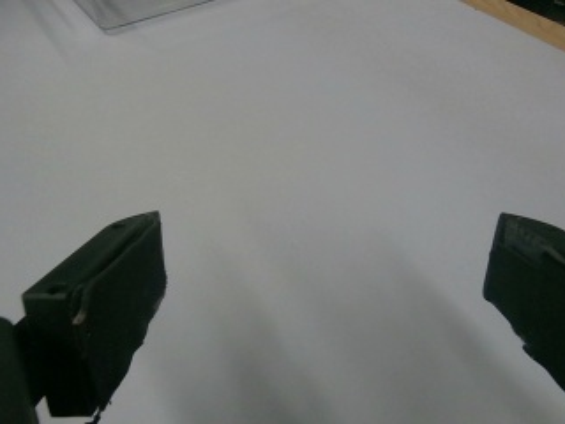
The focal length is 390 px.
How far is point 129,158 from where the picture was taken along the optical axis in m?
0.231

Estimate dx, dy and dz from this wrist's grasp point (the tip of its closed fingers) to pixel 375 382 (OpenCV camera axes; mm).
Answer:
(28, 63, 44)

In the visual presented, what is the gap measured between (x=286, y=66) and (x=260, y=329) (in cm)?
20.9

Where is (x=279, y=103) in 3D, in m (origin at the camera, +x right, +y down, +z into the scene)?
(-0.002, -0.076, 0.268)

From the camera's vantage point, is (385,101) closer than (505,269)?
No

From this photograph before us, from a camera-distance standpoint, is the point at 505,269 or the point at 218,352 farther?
the point at 218,352

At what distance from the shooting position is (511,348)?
16.5cm

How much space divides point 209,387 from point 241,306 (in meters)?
0.036

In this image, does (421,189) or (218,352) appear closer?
(218,352)

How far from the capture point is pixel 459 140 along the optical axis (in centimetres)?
25.0

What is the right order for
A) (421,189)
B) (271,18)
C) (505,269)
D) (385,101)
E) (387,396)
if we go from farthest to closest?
(271,18), (385,101), (421,189), (387,396), (505,269)

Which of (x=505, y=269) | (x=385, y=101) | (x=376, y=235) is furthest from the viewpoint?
(x=385, y=101)

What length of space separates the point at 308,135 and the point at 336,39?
127 millimetres

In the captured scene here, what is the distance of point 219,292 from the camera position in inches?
7.05

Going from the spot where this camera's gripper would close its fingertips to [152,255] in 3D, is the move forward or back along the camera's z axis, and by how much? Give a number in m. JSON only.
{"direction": "back", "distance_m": 0.028}

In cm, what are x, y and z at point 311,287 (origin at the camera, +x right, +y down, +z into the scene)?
(1.4, 3.5, 18.2)

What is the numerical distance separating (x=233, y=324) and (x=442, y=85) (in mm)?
235

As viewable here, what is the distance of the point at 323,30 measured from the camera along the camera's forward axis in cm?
33.2

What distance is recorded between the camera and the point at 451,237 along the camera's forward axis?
201 mm

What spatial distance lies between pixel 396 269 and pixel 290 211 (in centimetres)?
6.3

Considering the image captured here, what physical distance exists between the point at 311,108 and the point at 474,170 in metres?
0.112

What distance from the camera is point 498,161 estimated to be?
0.238 meters

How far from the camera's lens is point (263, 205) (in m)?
0.212

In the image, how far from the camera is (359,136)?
9.80 inches

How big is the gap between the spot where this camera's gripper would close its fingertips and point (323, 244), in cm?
8.6

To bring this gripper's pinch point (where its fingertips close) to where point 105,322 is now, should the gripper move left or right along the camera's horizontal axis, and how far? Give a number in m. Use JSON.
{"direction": "left", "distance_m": 0.041}

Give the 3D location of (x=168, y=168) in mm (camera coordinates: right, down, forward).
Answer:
(-67, -26, 226)
